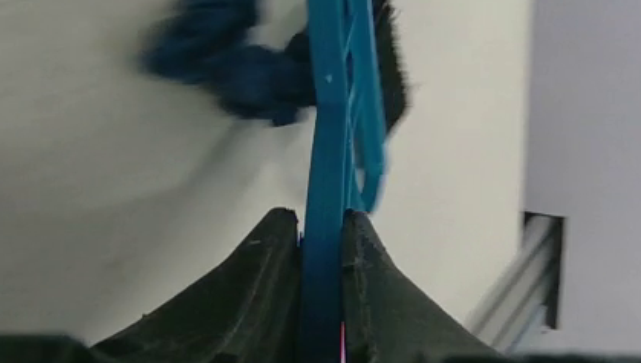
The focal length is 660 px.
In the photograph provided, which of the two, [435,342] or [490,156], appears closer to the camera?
[435,342]

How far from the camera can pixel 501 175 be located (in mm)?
346

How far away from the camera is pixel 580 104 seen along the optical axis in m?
0.40

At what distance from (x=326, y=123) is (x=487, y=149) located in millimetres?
189

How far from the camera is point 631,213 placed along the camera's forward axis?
0.41 meters

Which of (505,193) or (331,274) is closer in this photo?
(331,274)

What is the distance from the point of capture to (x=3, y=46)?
12.1cm

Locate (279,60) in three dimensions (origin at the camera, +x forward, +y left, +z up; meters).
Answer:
(0.169, 0.010, 0.031)

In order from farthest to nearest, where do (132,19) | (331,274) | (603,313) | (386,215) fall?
(603,313)
(386,215)
(132,19)
(331,274)

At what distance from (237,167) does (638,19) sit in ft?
0.93

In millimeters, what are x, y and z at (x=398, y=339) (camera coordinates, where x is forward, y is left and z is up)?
(79, -9, -19)

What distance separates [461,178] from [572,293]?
0.21 m

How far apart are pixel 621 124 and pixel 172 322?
1.210 ft

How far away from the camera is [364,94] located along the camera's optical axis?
0.18 metres

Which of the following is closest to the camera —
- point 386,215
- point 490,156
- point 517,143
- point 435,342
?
point 435,342

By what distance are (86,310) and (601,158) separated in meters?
0.35

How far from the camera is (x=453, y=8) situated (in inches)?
10.30

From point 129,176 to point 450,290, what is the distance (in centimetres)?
20.7

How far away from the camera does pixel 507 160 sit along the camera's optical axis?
347mm

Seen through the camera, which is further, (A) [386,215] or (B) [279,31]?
(A) [386,215]

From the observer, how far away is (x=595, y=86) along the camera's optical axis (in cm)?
39.1

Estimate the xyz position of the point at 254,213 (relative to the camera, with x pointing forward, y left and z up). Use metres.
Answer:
(0.189, 0.018, -0.009)

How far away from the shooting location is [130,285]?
0.16m
